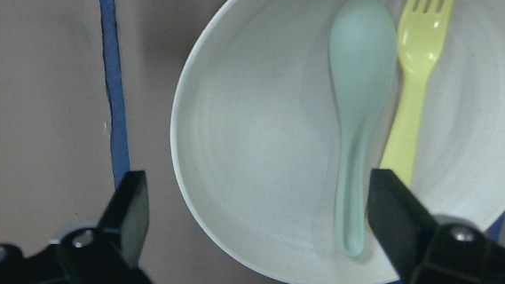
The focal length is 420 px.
L/R offset to the yellow fork from the tips?
A) right 9 cm
B) left 9 cm

A

In the camera on the hand, the yellow fork is how much up or down from the gripper center line?
A) down 6 cm
B) up 6 cm

B

how much do we shift the wrist sideways to center the fingers on the handle at (399, 153)
A) right 8 cm
B) left 8 cm

A

